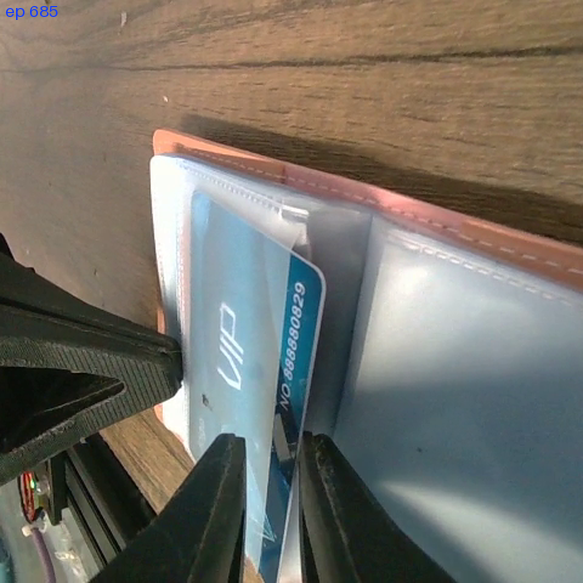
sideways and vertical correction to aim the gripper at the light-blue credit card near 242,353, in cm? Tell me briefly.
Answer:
Approximately 0.7 centimeters left and 1.4 centimeters up.
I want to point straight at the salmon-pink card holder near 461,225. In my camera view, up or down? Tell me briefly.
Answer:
Head up to aim at the salmon-pink card holder near 461,225.
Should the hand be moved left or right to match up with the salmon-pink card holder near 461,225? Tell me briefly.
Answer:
The answer is right.
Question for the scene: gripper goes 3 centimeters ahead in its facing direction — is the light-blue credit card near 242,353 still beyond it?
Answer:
nope
